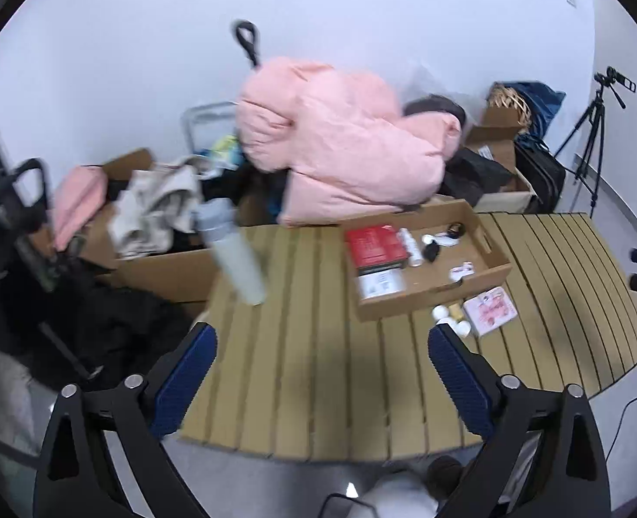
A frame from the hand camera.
Question: Need the farther of the surface at (473, 305) and the surface at (307, 263) from the camera.
Answer: The surface at (307, 263)

Question: Tell me the distance from the camera to the surface at (474, 409).
Answer: Approx. 6.6 cm

Question: Tell me how far into the scene the surface at (404, 317) sits, measured from the camera.
Answer: Approx. 45.4 cm

Question: Tell me the distance from the viewpoint to the surface at (518, 190).
Answer: Approx. 67.9 cm

Question: Say whether the surface at (107, 188) is located less than 160 cm from the camera that shot this.
Answer: Yes

Question: How much distance lies between the surface at (404, 317) and the surface at (307, 263), point to point?
Answer: Approx. 23.1 cm

Question: How far does the camera sit from the surface at (305, 168)?
Answer: Approx. 54.6 cm

